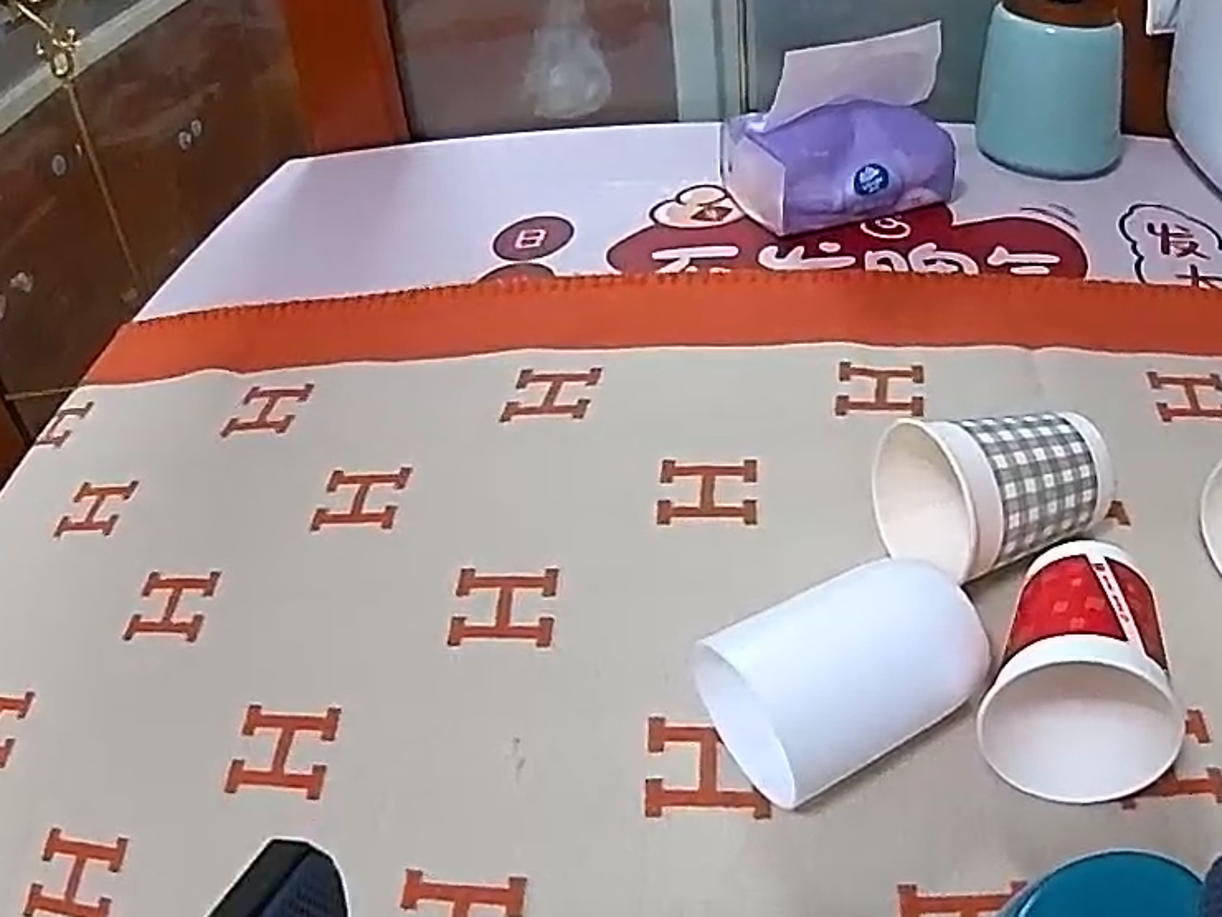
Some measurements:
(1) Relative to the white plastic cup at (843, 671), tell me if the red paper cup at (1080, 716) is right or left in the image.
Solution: right
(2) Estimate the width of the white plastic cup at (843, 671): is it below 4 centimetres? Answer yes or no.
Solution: no
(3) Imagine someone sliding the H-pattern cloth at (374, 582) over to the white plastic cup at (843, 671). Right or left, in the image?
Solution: right
